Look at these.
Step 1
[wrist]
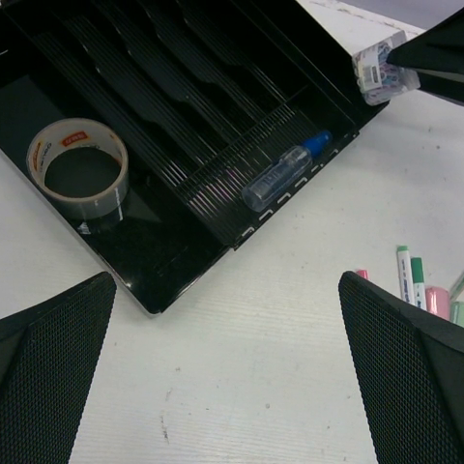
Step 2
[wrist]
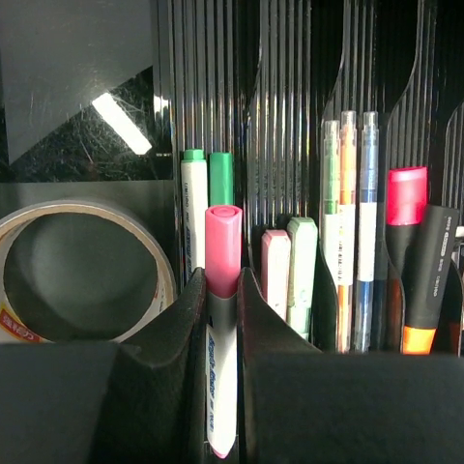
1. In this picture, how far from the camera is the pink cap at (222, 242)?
128 millimetres.
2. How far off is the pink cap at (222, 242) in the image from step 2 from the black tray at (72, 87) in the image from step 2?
120 millimetres.
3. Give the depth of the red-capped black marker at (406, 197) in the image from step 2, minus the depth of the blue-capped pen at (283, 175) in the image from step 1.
-173 millimetres.
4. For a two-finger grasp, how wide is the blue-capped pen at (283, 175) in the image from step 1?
29 millimetres.
